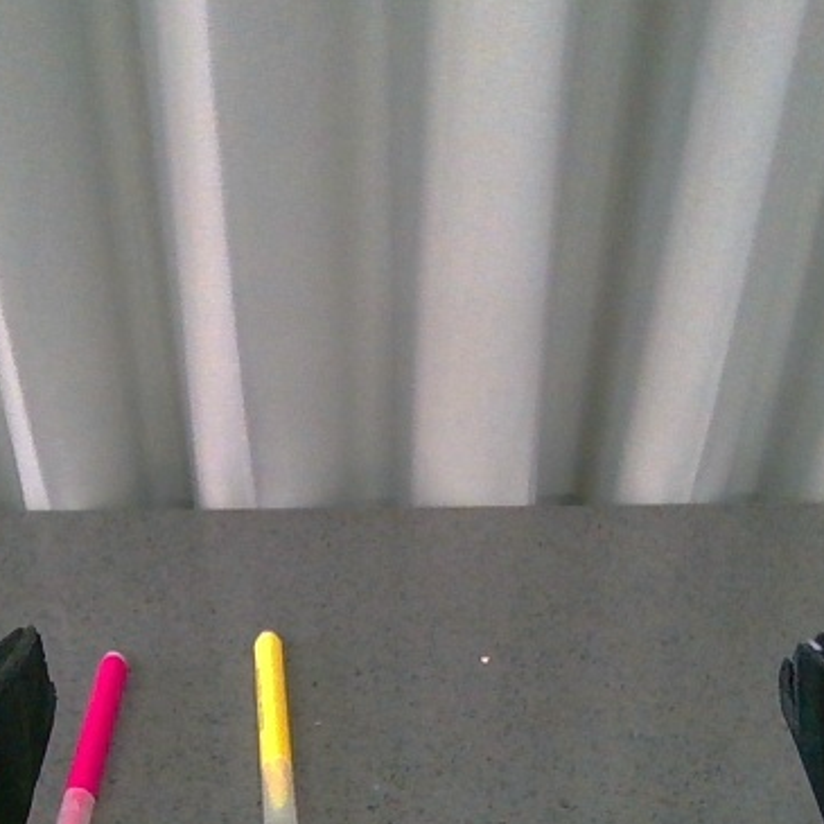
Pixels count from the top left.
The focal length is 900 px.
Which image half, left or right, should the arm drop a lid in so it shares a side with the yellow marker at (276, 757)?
left

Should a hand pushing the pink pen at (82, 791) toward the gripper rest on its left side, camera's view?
yes

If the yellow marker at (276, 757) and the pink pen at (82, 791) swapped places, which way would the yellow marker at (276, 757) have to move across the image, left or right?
left

